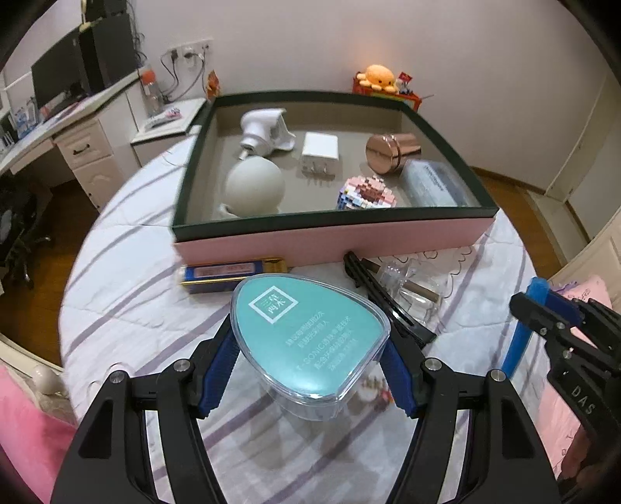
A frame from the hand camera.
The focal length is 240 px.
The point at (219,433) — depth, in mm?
Depth: 115 millimeters.
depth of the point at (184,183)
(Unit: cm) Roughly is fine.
Estimated at 16 centimeters.
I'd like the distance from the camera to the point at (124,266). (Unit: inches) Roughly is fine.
It's 7 inches away.
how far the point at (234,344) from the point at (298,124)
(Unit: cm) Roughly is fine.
31 centimeters or so.
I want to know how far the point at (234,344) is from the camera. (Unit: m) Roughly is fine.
About 0.10 meters.
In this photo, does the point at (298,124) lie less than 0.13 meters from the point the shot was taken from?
No
